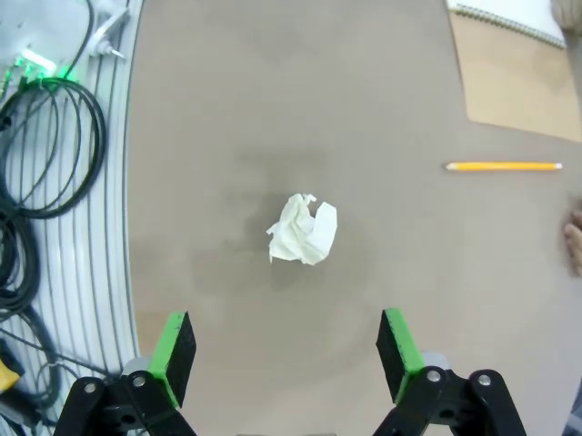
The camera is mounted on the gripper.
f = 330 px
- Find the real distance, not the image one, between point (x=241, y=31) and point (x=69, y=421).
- About 32.4 centimetres.
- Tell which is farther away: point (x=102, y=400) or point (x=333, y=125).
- Point (x=333, y=125).
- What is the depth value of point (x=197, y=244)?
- About 28.5 centimetres.
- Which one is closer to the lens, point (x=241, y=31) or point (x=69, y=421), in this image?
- Point (x=69, y=421).
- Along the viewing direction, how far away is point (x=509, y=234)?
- About 30.1 centimetres.
